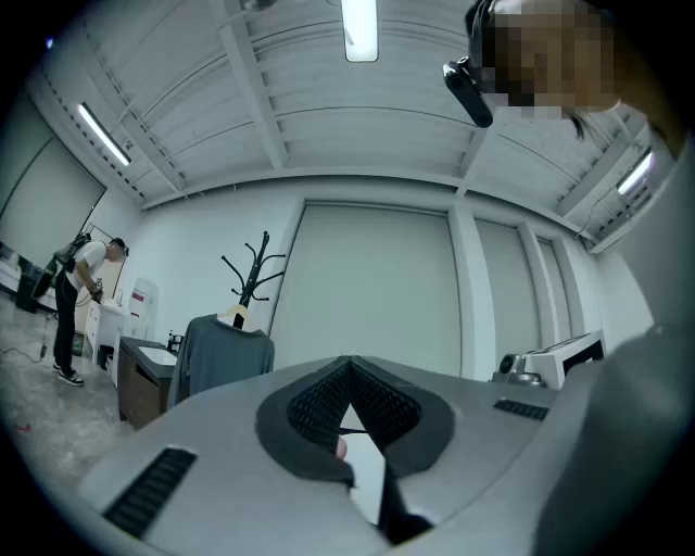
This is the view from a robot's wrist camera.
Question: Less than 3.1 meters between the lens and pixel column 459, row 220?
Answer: Yes

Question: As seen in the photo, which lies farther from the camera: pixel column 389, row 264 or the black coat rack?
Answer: pixel column 389, row 264

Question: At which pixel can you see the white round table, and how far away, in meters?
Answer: Can't see any white round table

